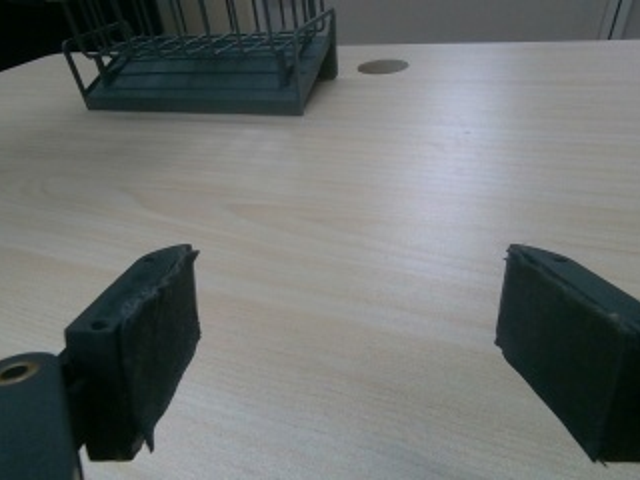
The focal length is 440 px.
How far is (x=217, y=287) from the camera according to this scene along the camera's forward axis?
0.202 meters

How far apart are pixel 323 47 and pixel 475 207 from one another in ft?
0.768

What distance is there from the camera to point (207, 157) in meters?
0.305

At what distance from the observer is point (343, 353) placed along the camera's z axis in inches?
6.54

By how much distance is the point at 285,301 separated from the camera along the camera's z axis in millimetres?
191

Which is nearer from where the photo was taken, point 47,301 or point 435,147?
point 47,301

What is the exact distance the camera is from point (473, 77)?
392 millimetres

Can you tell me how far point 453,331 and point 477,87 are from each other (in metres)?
0.272

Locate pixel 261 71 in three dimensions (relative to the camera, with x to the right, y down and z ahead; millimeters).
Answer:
(-51, -145, 370)

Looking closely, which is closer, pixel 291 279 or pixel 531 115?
pixel 291 279

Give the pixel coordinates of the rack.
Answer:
(205, 65)

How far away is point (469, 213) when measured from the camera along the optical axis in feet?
0.760

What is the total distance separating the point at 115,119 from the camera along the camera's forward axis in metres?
0.385

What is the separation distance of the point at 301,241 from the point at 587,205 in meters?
0.150

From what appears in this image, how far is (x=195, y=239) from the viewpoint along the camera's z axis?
0.232 m

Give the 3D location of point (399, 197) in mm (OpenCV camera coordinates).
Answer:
(45, -24, 248)

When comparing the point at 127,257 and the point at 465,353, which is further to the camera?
the point at 127,257

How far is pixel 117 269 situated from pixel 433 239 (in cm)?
16.1
